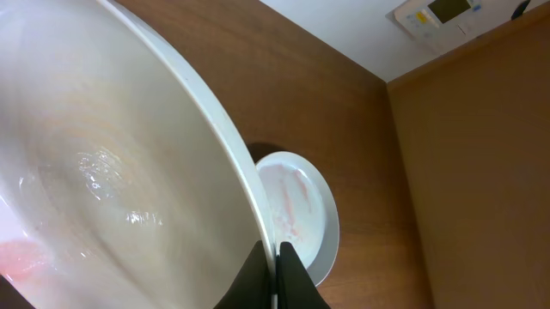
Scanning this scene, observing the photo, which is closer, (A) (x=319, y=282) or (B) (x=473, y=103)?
(A) (x=319, y=282)

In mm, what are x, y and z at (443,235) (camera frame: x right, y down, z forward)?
(382, 184, 620)

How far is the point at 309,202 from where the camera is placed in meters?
0.438

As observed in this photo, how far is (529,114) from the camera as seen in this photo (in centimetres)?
55.3

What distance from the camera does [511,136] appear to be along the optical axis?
56.7cm

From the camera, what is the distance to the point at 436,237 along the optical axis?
0.629 meters

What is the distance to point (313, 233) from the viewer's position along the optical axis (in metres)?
0.423

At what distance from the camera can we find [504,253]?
54.0cm

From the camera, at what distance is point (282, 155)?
0.400 meters

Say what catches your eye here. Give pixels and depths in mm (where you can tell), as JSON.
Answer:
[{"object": "white plate", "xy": [102, 154]}, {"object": "streaked plate", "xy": [296, 206], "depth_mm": 415}]

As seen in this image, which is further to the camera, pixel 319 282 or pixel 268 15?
pixel 268 15

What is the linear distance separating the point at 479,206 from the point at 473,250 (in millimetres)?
92

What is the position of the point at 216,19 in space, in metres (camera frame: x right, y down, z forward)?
(-0.087, -0.211, 0.436)

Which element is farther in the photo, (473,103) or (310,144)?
(473,103)

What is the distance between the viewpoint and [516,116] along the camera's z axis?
1.860 feet

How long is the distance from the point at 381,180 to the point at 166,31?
0.505 metres

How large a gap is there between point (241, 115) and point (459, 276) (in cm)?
56.8

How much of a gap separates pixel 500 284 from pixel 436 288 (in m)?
0.115
